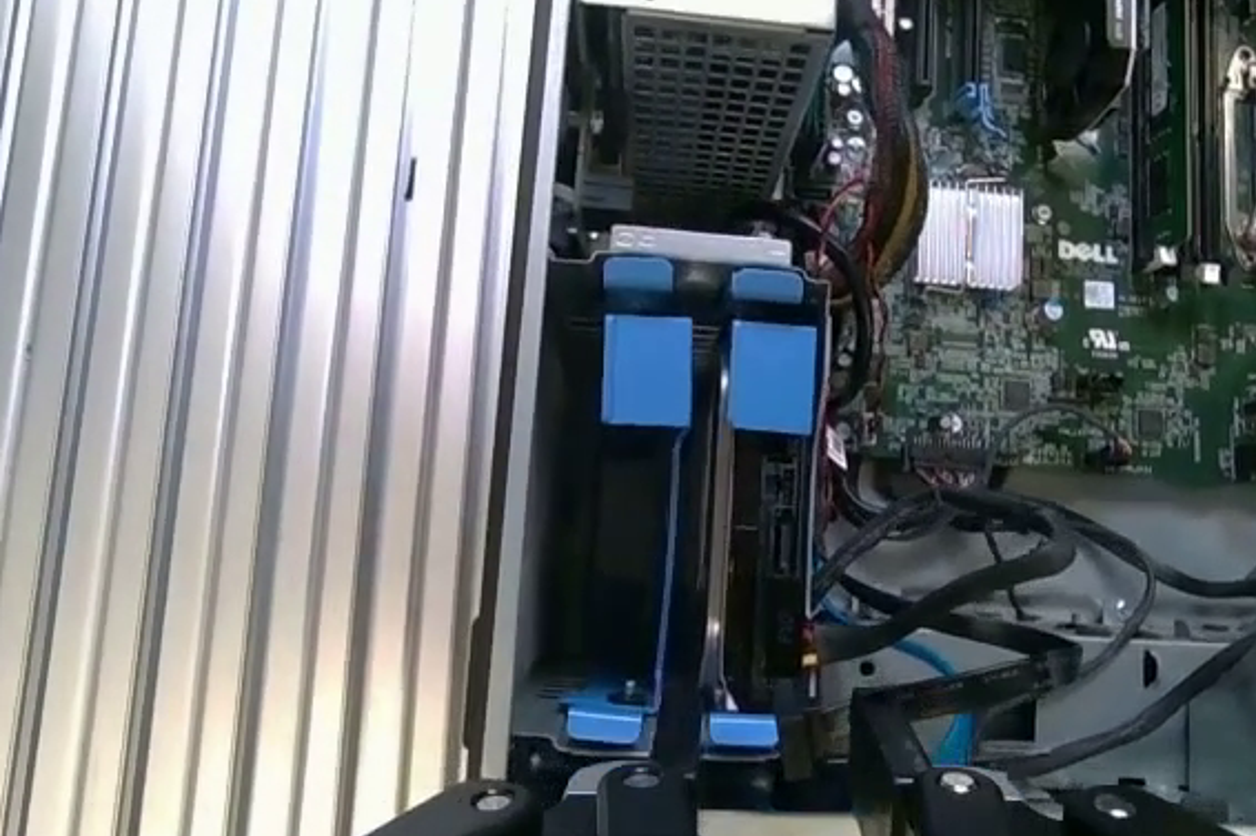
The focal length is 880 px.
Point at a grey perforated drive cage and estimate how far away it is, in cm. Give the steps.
Position in the image: (722, 32)
Endpoints: (609, 63), (822, 63)
Apparent size = 822 − 609 = 213 px
Physical size ≈ 5.5 cm
Depth = focal length × physical size ÷ apparent size = 880 × 5.5 ÷ 213 = 22.7 cm
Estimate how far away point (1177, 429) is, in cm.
36.3
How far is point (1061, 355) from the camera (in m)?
0.360
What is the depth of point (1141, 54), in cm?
36.5
